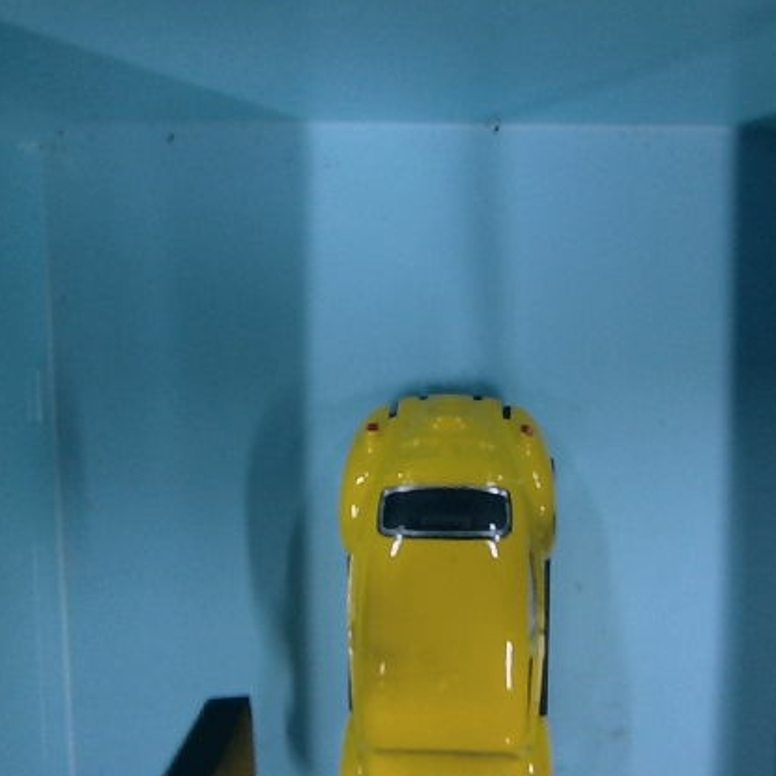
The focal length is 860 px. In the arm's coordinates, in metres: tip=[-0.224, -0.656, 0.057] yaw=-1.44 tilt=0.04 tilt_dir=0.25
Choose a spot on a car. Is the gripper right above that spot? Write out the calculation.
Car: at (449, 475)
Where the gripper would land: (507, 684)
Error right in the picture ~ -0.011 m
Error up in the picture ~ 0.043 m
Picture right, in the arm's axes = (cos(yaw), sin(yaw)) = (cos(-1.44), sin(-1.44)) = (0.130, -0.991)
Picture up, in the arm's axes = (-sin(yaw), cos(yaw)) = (0.991, 0.130)
Move = error right * picture right + error up * picture up = -0.011 * (0.130, -0.991) + 0.043 * (0.991, 0.130) = (0.041, 0.016) m
Goal = tip + move = (-0.224, -0.656) + (0.041, 0.016) = (-0.183, -0.640) m
Distance to move = sqrt(0.041**2 + 0.016**2) = 0.044 m
Lined up (within 0.02 m)? 0.044 >= 0.02, so no
